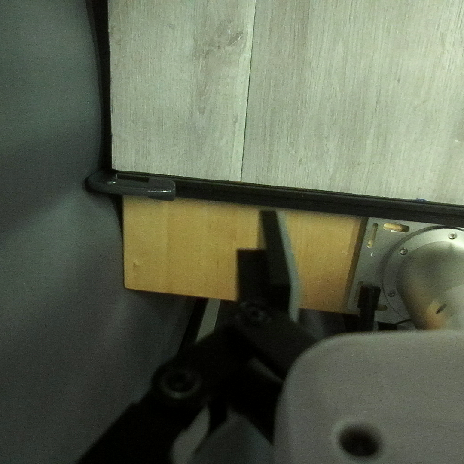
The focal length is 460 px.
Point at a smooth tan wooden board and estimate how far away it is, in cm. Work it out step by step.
Pixel: (179, 41)
Opposite edges: (111, 90), (247, 90)
Size in the image = 247 - 111 = 136 px
Actual size ≈ 15.4 cm
Distance = focal length × actual size / size in the image = 460 × 15.4 / 136 = 52.1 cm
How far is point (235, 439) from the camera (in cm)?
62.7
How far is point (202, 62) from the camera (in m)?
0.504
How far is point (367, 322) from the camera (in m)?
0.570
